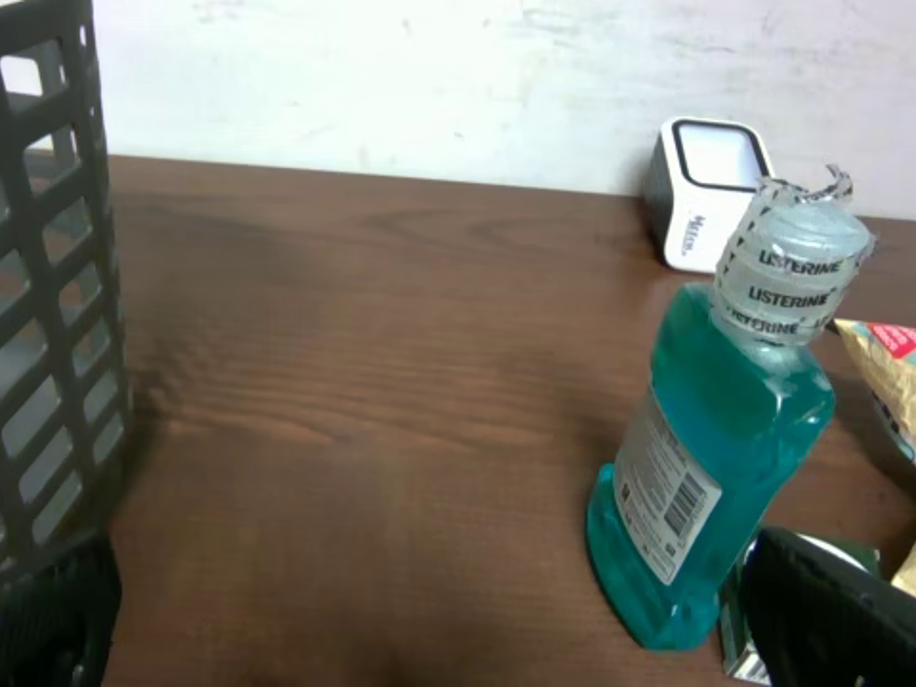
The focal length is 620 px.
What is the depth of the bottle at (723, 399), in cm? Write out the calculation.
Real size ≈ 5.6 cm
Opposite edges: (650, 370), (816, 438)
Size in the image = √((816 − 650)² + (438 − 370)²) = 179 px
Depth = focal length × real size ÷ size in the image = 620 × 5.6 ÷ 179 = 19.4 cm
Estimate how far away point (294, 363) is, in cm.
36.5
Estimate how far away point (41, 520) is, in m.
0.210
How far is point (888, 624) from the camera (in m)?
0.064
